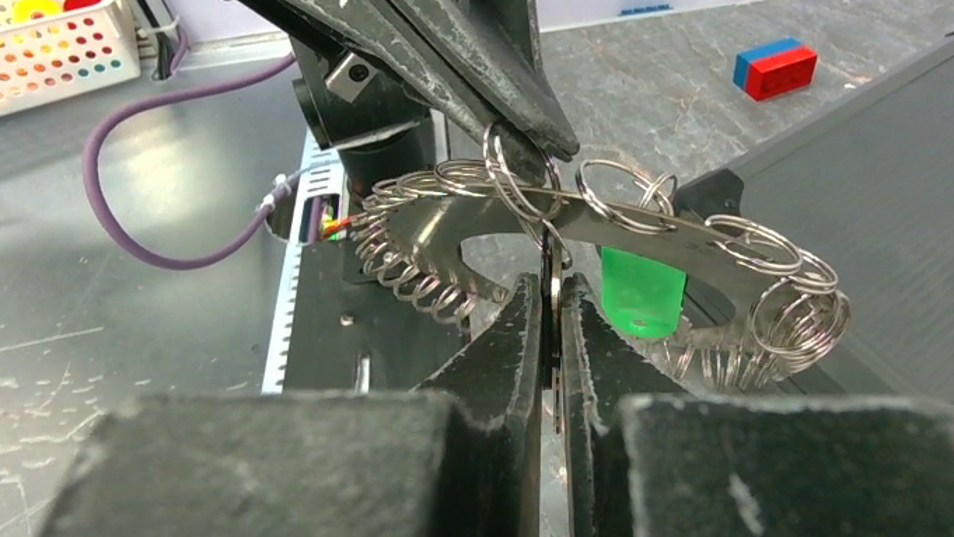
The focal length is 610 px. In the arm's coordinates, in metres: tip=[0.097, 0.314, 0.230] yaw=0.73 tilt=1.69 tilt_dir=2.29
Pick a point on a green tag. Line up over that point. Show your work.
Green tag: pixel (643, 285)
Spot straight below the gripper: (553, 284)
Gap right in the image ≈ 0.023 m
Gap up in the image ≈ 0.001 m
Image right, in the arm's axes = (cos(yaw), sin(yaw)) = (cos(0.73), sin(0.73)) = (0.745, 0.667)
Image up, in the arm's axes = (-sin(yaw), cos(yaw)) = (-0.667, 0.745)
Move = gap right × image right + gap up × image up = 0.023 × (0.745, 0.667) + 0.001 × (-0.667, 0.745) = (0.016, 0.016) m
New position = tip + move = (0.097, 0.314) + (0.016, 0.016) = (0.113, 0.330) m
Distance to move = √(0.016² + 0.016²) = 0.023 m
Lined up to begin with (within 0.02 m)? 0.023 ≥ 0.02, so no
